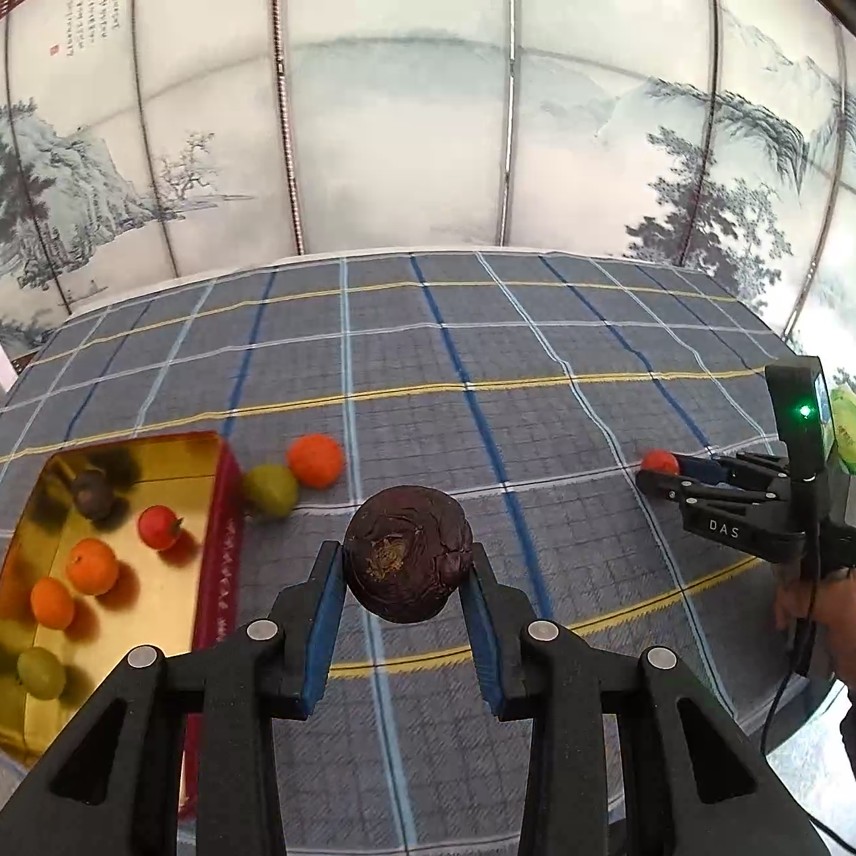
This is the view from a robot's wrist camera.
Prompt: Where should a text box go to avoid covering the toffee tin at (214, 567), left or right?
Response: right

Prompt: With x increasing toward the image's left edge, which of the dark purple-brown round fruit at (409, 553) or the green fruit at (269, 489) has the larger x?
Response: the green fruit

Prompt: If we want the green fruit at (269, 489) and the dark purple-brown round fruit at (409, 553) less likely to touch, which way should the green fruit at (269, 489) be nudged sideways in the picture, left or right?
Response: left

